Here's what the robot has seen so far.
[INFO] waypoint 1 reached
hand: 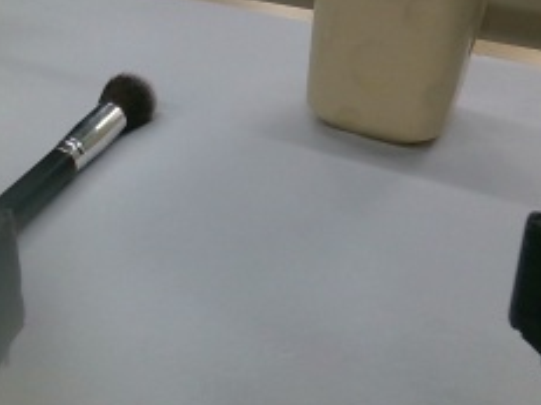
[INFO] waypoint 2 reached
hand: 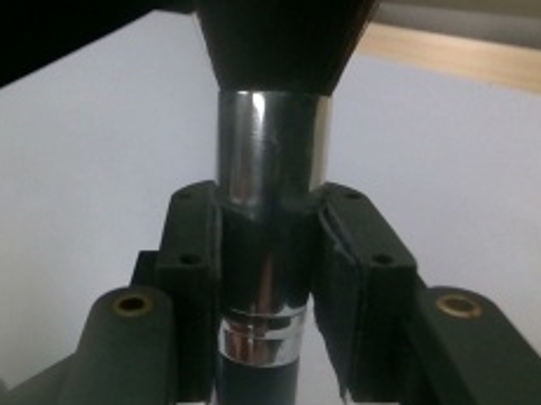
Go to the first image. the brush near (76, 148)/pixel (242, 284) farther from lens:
The brush near (76, 148)
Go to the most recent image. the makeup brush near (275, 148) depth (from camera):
3 inches
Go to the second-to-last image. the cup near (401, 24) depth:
10 inches
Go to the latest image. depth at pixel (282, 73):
3 inches
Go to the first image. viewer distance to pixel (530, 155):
12 inches
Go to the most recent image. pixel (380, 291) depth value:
3 inches
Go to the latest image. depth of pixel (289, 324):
3 inches
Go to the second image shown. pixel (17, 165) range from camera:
15 inches
